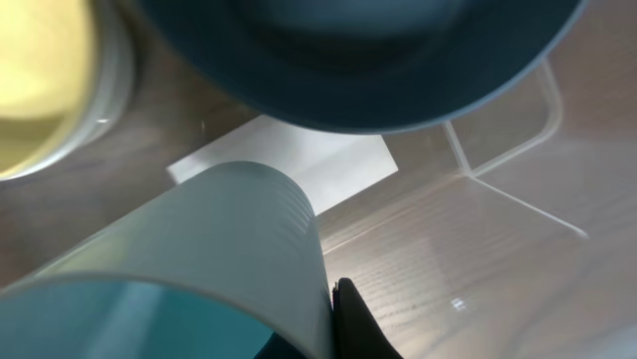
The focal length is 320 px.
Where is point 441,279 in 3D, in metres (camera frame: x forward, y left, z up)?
(0.225, -0.084, -0.069)

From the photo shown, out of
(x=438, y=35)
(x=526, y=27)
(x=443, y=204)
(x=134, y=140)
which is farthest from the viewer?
(x=443, y=204)

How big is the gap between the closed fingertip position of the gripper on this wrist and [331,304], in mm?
13

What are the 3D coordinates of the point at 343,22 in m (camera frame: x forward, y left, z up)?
(0.164, -0.012, 0.080)

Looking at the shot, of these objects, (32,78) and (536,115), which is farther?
(536,115)

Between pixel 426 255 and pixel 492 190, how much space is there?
0.205 feet

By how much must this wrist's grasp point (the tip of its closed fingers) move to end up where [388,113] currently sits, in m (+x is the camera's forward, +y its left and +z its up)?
(0.026, -0.026, 0.059)

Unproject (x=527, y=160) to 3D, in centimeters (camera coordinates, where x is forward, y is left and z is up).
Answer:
(21.8, -14.0, 1.4)

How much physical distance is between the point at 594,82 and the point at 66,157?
341 millimetres

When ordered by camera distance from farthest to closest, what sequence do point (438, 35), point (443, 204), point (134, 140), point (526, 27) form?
point (443, 204)
point (134, 140)
point (438, 35)
point (526, 27)

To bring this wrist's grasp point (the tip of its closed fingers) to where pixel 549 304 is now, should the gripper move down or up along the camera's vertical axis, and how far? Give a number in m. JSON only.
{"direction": "down", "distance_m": 0.058}

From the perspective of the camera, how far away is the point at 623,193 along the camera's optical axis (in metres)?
0.23

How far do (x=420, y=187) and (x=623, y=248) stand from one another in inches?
6.53

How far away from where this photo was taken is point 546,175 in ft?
0.73

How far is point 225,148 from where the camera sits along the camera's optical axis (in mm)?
196

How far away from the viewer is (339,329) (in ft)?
0.23

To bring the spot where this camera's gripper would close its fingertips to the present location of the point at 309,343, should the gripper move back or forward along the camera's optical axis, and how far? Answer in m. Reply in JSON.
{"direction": "back", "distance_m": 0.035}

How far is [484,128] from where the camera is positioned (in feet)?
0.69

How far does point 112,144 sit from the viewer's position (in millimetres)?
192

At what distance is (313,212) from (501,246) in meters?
0.14

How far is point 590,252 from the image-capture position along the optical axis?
23.4 cm

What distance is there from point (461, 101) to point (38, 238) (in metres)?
0.25

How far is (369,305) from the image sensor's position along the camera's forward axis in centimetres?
22.3

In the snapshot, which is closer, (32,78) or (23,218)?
(32,78)

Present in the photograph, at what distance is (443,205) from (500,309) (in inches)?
3.66

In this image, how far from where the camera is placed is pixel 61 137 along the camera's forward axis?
12.9 cm

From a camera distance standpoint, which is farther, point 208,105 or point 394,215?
point 394,215
